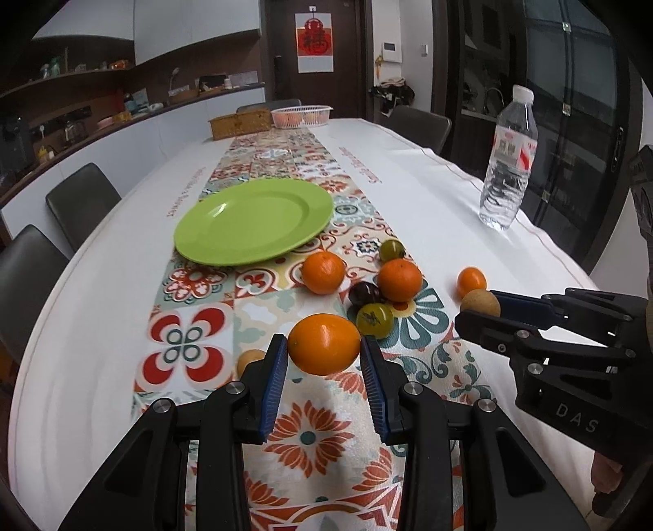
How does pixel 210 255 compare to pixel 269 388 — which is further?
pixel 210 255

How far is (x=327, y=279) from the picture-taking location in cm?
21.2

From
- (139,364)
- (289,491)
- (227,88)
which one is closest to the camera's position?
(289,491)

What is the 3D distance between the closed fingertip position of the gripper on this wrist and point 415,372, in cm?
8.7

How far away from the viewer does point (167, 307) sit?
0.225 m

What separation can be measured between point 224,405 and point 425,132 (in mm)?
827

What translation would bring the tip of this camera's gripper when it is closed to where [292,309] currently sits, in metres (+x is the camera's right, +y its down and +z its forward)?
(-0.027, -0.006, 0.089)

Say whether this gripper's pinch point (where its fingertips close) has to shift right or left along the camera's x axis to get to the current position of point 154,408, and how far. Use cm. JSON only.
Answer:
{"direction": "left", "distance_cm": 5.6}

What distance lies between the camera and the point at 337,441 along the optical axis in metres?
0.137

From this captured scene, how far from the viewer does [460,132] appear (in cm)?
153.9

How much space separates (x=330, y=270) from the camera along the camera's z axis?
213 millimetres

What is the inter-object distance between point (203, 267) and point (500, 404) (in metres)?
0.326

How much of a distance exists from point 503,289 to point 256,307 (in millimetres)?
260

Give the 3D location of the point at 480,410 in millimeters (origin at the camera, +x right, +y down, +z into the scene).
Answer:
(52, 44, 62)

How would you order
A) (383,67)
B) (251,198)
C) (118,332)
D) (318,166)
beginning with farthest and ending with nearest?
(383,67), (318,166), (251,198), (118,332)

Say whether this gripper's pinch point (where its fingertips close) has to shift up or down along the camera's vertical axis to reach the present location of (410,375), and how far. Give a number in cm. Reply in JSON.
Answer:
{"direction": "down", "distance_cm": 3.7}

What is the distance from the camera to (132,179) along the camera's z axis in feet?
3.653

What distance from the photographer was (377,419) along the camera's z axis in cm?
7.7

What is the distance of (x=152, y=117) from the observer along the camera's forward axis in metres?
1.271

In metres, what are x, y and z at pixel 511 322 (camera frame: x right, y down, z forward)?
(0.099, 0.023, 0.103)

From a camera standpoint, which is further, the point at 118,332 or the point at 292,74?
the point at 292,74

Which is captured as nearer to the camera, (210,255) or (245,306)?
(245,306)

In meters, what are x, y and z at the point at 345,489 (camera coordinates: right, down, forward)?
(0.014, 0.129, 0.112)

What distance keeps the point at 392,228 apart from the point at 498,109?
306.1 cm

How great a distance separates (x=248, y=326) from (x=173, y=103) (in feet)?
7.256

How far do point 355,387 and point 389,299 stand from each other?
8.4 centimetres

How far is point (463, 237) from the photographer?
296 mm
